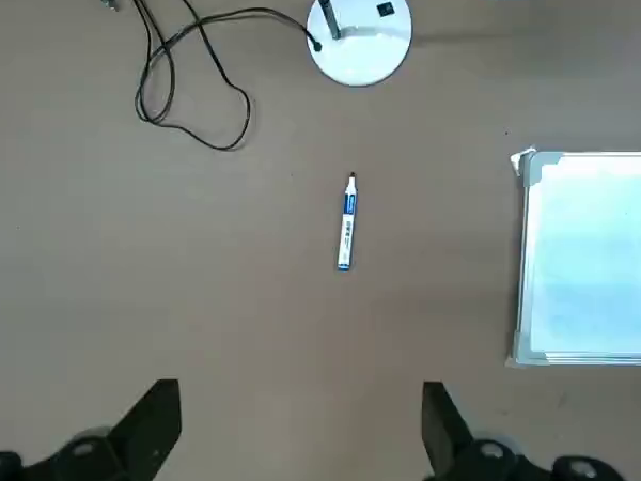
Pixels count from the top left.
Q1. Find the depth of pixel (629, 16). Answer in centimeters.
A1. Somewhere near 53.8 cm.

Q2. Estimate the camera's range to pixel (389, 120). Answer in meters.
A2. Roughly 0.570 m.

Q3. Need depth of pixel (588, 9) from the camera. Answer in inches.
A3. Approximately 21.3 in.

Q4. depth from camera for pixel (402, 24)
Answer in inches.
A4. That's 21.5 in.

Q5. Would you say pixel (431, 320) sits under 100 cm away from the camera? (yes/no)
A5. yes

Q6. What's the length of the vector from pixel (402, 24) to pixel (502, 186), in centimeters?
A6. Roughly 25.4 cm.

